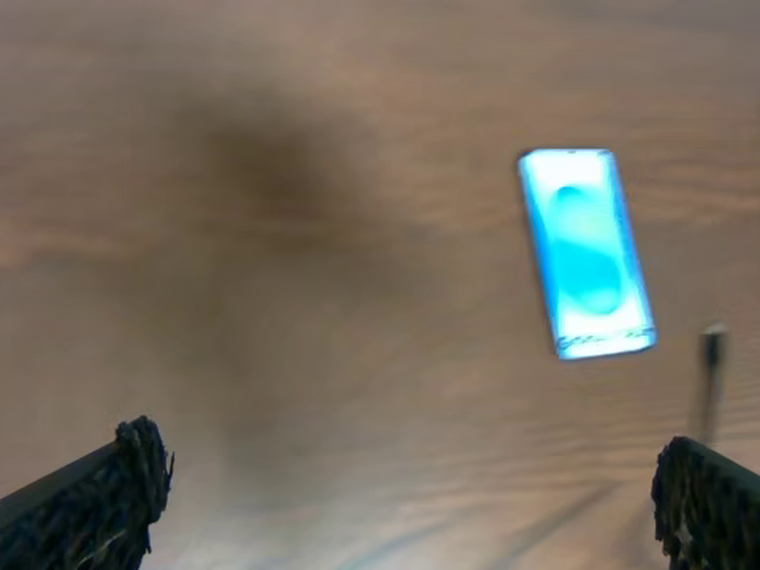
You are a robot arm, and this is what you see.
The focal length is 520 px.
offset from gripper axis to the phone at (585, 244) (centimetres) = right by 13, then down by 7
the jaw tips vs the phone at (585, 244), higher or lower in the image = lower
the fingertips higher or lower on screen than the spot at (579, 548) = higher
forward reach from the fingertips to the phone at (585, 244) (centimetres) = 28
